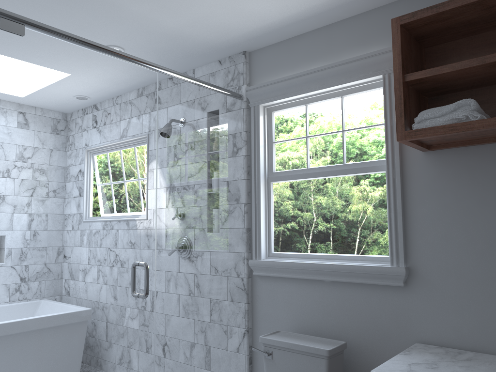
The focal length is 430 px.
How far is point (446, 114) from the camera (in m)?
1.841
